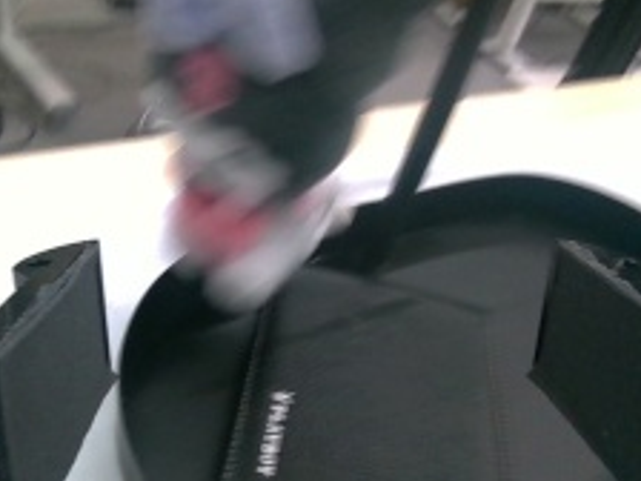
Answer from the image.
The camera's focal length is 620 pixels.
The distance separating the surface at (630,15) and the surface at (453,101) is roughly 1186 millimeters.
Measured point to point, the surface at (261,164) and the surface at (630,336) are 126 millimeters apart.
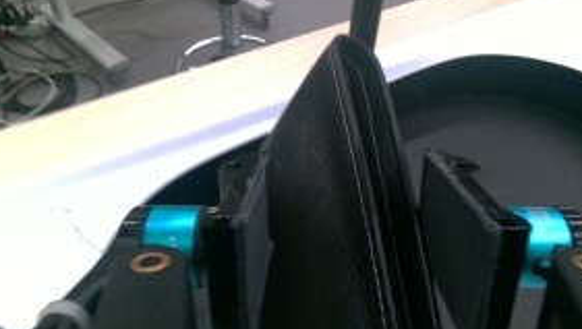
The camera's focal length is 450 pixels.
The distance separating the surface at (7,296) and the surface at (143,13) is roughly 1671 millimeters.
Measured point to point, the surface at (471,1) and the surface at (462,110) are 189 millimeters apart.
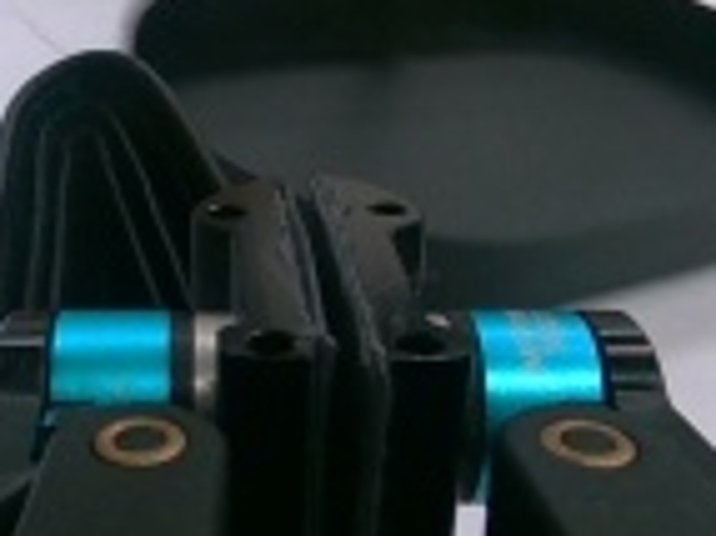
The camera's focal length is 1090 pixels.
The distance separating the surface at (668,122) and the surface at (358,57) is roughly 128 millimeters.
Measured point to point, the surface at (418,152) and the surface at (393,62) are 67 millimeters apart.
